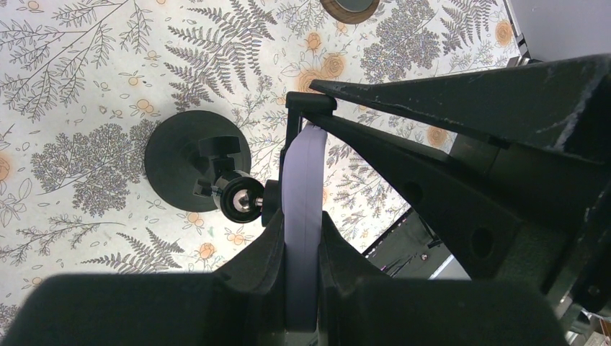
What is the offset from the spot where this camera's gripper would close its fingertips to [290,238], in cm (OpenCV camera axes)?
(-0.3, 0.2, -4.9)

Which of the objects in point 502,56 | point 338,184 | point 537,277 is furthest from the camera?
point 502,56

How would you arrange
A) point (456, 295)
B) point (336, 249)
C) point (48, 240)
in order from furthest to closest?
point (48, 240), point (336, 249), point (456, 295)

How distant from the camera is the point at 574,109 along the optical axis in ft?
0.21

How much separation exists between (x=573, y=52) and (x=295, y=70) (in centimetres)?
53.0

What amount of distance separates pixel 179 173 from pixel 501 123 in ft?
1.03

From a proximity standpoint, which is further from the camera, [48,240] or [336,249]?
[48,240]

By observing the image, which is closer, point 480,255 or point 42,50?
point 480,255

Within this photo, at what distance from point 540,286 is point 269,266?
0.221ft

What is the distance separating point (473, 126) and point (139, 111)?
0.32 meters

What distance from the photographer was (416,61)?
1.473 ft

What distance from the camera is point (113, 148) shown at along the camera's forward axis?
1.032 ft

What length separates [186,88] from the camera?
33.5 cm

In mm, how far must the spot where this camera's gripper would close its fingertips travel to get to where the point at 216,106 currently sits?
244

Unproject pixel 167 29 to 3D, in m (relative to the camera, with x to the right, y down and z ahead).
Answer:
(-0.146, -0.153, 0.320)

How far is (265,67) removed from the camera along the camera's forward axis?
36.5cm

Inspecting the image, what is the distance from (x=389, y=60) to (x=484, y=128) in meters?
0.38

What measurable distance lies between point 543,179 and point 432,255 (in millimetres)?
463

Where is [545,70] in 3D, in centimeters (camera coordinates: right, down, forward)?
(5.8, -2.6, 7.4)

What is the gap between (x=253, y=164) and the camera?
0.38 meters

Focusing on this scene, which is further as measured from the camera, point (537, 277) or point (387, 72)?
point (387, 72)

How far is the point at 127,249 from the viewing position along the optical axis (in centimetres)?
33.2

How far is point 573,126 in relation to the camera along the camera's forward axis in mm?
65

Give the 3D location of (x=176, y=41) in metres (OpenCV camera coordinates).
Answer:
(-0.138, -0.142, 0.325)

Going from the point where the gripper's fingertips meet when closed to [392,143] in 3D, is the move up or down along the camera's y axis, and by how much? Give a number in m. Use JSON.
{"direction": "up", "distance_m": 0.031}

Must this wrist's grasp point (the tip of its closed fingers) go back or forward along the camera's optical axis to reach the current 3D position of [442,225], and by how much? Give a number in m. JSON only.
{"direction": "back", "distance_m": 0.052}

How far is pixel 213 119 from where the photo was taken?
340mm
